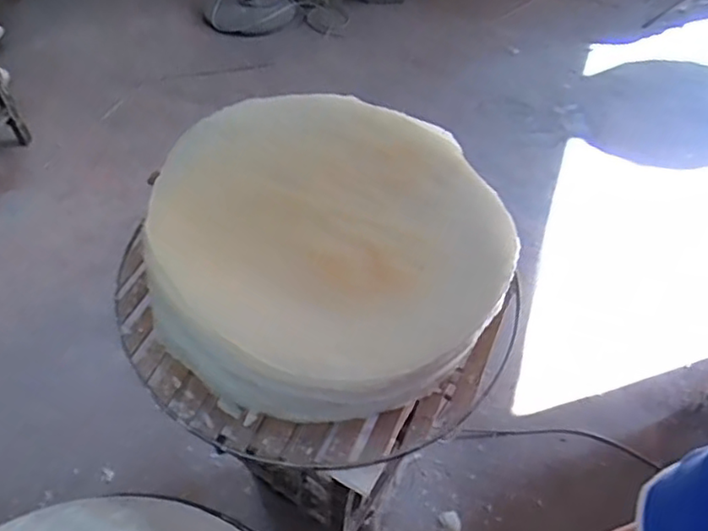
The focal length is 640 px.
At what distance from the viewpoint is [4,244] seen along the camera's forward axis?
1.953 m

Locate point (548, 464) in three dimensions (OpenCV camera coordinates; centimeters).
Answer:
(46.3, 47.3, 152.2)

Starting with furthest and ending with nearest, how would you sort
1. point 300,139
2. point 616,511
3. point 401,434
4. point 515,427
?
1. point 515,427
2. point 616,511
3. point 300,139
4. point 401,434

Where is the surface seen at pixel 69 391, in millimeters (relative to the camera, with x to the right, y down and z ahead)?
(-683, 303, 1555)

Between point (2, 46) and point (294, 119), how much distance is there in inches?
88.01

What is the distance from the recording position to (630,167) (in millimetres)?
2270

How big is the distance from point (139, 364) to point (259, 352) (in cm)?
17.7

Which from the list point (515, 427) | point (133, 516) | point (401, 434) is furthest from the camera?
point (515, 427)

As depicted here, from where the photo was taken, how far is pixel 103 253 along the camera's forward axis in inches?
73.94

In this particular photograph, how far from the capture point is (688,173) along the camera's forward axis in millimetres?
2376

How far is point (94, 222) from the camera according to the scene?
192.3 cm

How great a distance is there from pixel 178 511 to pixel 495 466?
1096mm

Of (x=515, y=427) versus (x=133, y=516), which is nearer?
(x=133, y=516)

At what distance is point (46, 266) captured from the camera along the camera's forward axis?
74.85 inches

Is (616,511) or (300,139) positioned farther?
(616,511)

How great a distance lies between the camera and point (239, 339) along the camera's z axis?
23.19 inches

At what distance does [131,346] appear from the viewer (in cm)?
71.5

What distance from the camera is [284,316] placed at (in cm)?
61.2

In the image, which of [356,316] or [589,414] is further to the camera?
[589,414]

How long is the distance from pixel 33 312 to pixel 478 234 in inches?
62.00

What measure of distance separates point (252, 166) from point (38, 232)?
1483mm

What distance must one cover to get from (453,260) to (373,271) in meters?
0.090

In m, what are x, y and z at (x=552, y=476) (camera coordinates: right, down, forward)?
(0.464, 0.494, 1.499)
